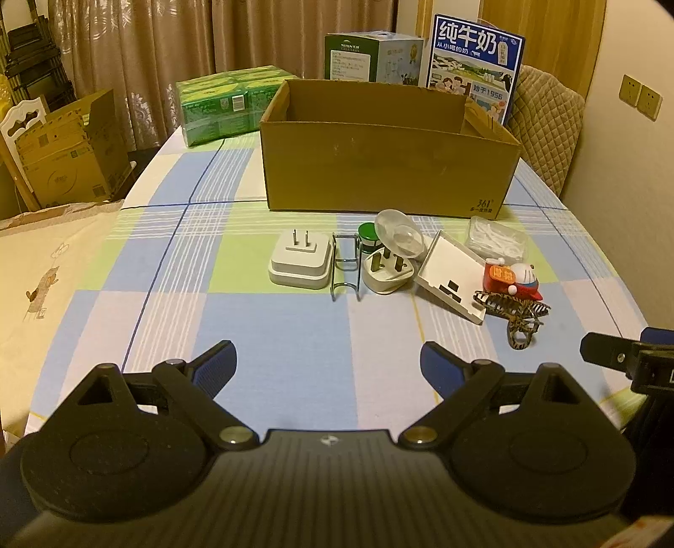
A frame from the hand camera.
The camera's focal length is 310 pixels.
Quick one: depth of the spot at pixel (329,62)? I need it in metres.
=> About 0.561 m
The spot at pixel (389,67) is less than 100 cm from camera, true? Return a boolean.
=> True
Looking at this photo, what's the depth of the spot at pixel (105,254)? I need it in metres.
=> About 0.350 m
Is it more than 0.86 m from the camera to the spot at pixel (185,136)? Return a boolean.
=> False
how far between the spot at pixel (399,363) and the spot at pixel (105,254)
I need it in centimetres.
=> About 39.1 cm
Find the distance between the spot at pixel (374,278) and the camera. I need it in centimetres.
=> About 31.6 cm
